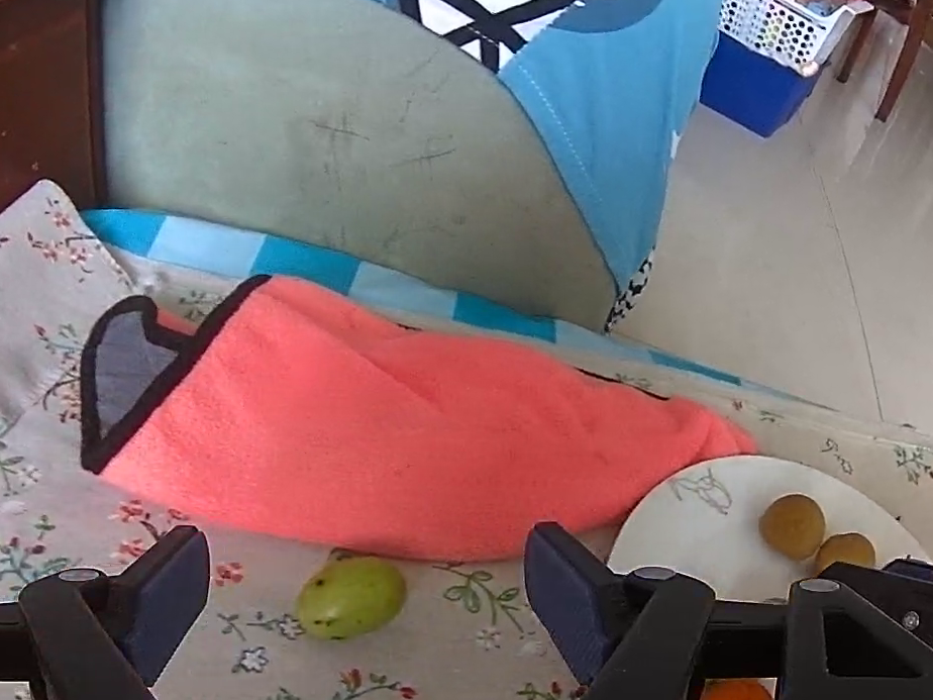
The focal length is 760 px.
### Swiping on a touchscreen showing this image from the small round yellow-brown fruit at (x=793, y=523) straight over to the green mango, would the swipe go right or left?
left

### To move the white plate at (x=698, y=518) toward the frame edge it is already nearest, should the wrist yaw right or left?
left

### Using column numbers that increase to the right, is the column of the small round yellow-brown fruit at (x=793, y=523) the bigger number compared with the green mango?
yes

